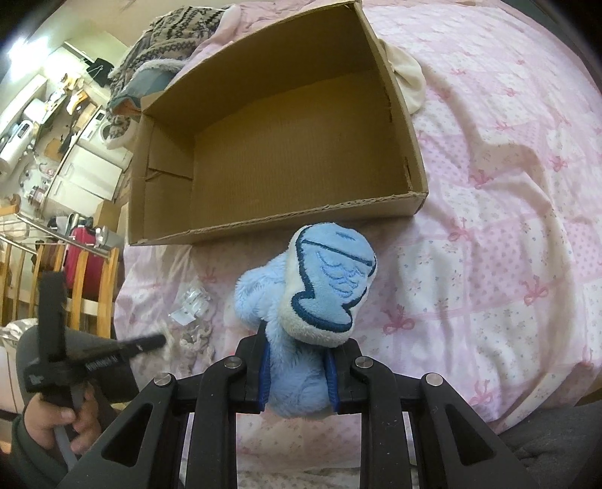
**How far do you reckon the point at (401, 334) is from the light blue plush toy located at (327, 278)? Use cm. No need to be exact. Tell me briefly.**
It's about 10 centimeters.

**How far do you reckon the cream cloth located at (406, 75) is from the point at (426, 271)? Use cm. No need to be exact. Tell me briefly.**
It's about 25 centimeters.

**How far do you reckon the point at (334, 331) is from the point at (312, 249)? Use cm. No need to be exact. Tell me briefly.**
It's about 4 centimeters.

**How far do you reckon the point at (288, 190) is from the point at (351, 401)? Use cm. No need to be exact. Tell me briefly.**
It's about 21 centimeters.

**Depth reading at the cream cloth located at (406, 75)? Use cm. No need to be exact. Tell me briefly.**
Looks like 20 centimeters.

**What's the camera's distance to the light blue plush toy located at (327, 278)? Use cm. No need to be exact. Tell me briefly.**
The camera is 9 centimeters from the light blue plush toy located at (327, 278).

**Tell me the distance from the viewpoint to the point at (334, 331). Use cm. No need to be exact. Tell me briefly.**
Around 8 centimeters.

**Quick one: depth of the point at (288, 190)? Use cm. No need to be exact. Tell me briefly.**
Approximately 23 centimeters.

